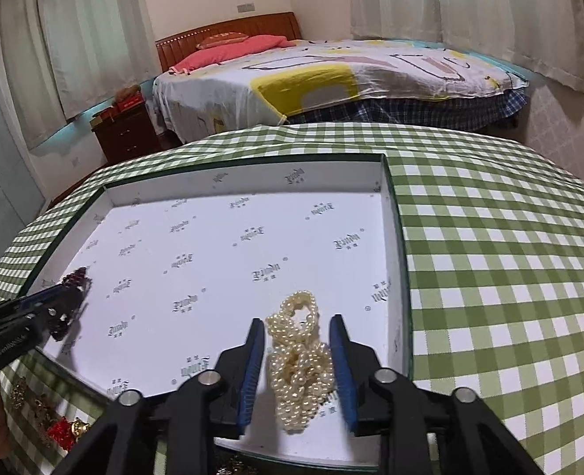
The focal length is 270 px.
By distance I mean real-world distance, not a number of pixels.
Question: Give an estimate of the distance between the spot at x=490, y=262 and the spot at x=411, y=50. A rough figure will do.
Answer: 125 cm.

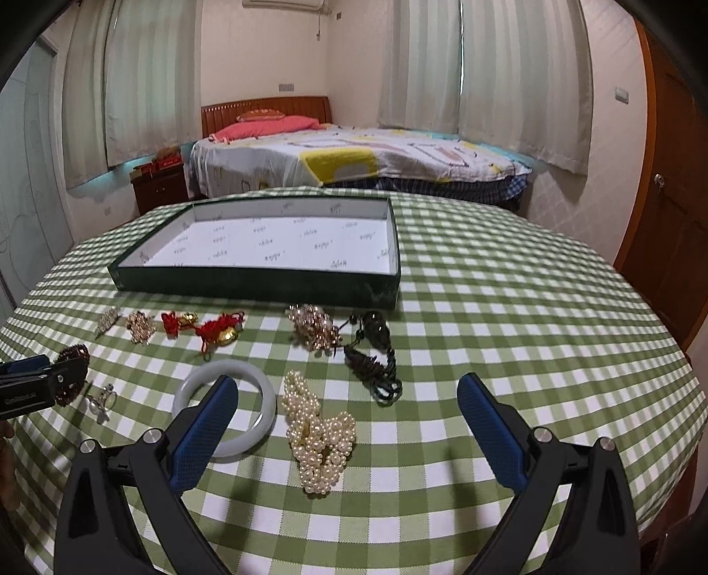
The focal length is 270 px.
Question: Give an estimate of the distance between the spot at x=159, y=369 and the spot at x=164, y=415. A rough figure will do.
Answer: 4 cm.

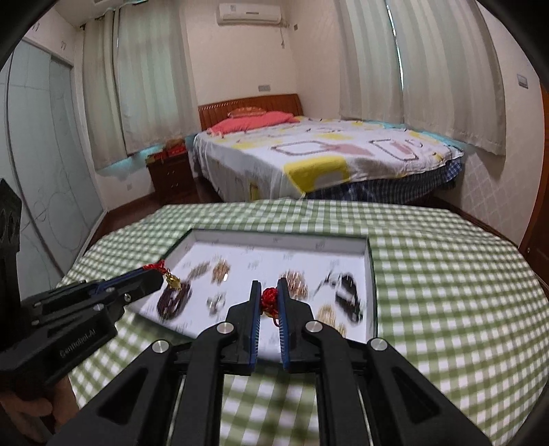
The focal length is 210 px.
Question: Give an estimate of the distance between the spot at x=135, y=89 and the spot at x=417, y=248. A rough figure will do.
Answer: 264 cm.

